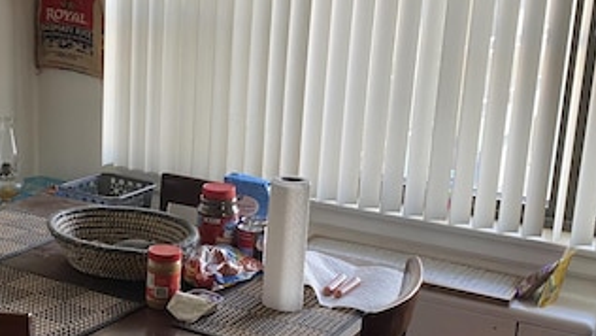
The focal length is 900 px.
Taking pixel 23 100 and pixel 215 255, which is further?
pixel 23 100

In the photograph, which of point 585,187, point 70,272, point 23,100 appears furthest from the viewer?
point 23,100

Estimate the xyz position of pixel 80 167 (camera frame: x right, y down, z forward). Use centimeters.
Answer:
(-84, 0, 344)

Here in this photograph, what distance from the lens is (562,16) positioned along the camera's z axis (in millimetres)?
2692

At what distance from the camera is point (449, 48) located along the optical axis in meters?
2.81

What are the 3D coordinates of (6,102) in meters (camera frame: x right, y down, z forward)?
(-1.11, -0.25, 3.34)

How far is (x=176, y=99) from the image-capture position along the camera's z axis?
3.26 m

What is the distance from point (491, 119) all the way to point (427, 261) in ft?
1.62

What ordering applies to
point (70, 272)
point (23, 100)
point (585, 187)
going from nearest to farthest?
point (70, 272), point (585, 187), point (23, 100)

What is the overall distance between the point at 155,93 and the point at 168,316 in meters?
1.63

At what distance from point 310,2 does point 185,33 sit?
0.49m

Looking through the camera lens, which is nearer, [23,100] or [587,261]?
[587,261]

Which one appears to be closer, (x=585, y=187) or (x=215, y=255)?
(x=215, y=255)

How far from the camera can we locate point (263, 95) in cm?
309

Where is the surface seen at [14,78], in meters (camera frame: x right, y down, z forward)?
(-1.08, -0.34, 3.36)

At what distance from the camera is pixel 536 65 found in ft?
8.96

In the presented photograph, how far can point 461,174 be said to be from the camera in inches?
113

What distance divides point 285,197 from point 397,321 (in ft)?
1.02

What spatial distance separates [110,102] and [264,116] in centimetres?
66

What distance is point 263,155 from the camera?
3129 millimetres

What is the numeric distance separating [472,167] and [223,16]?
3.20 ft

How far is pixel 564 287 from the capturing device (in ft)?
9.26

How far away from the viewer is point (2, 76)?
3.30 meters
